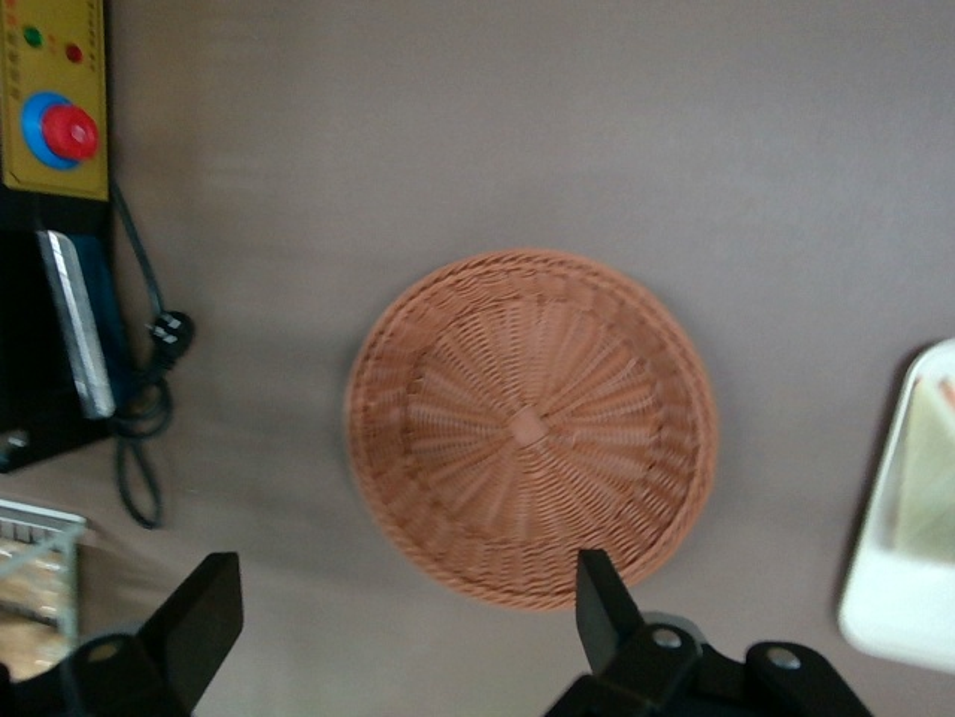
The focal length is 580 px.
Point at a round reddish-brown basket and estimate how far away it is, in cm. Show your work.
Location: (531, 414)
Edge pixels: (360, 485), (704, 368)
Apparent span = sqrt((704 - 360)**2 + (485 - 368)**2) = 363 px
True span ~ 29.0 cm
Distance from the camera = focal length * true span / apparent span = 580 * 29.0 / 363 = 46.3 cm
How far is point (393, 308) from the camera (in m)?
0.457
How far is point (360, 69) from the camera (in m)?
0.484
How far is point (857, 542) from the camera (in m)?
0.477
